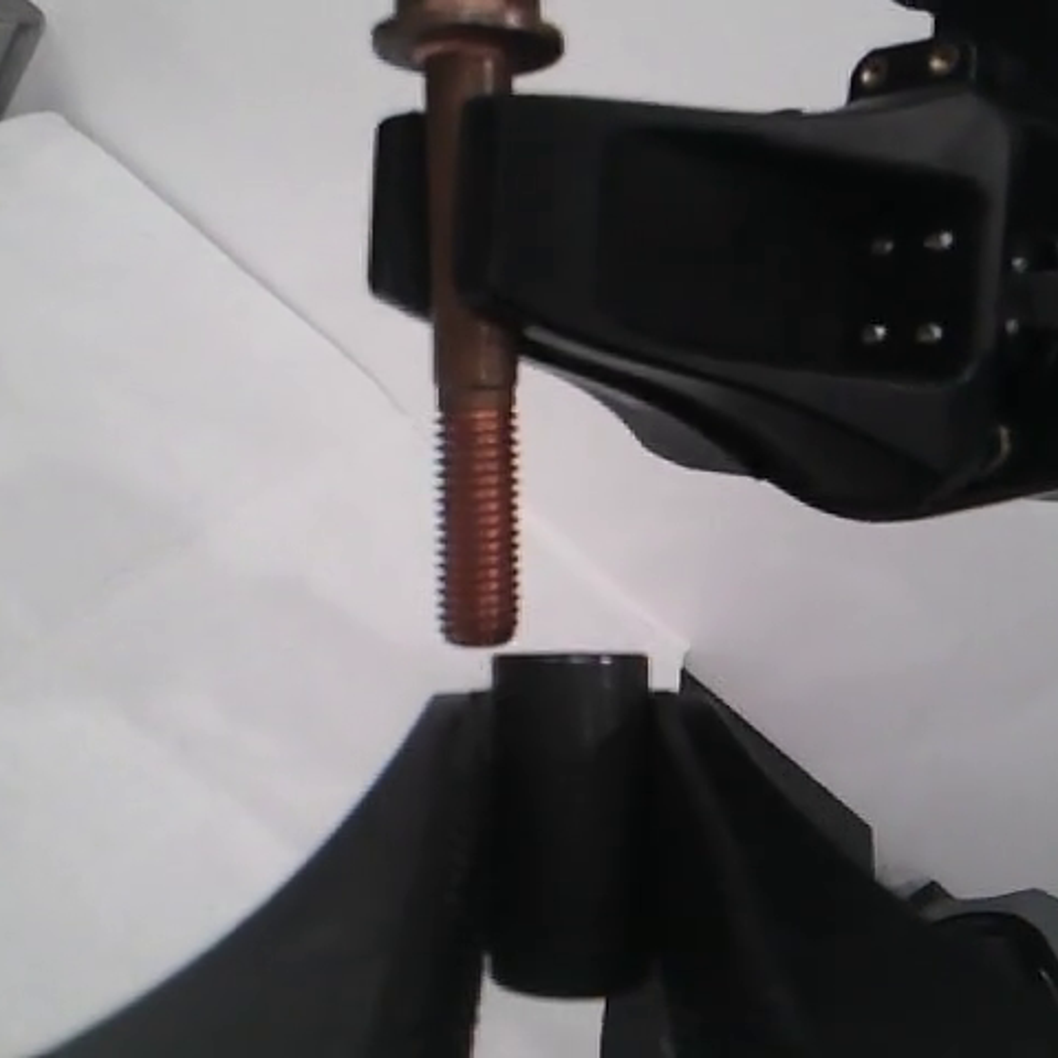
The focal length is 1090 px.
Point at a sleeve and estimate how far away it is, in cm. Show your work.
Pixel: (567, 772)
Opposite edges: (559, 996), (570, 655)
Apparent size = sqrt((570 - 559)^2 + (996 - 655)^2) = 341 px
Physical size ≈ 3.2 cm
Depth = focal length * physical size / apparent size = 1090 * 3.2 / 341 = 10.2 cm
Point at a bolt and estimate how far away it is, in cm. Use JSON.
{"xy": [470, 439], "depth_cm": 12.9}
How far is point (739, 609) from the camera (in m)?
0.774
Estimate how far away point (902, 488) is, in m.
0.145
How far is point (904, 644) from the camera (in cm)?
74.2
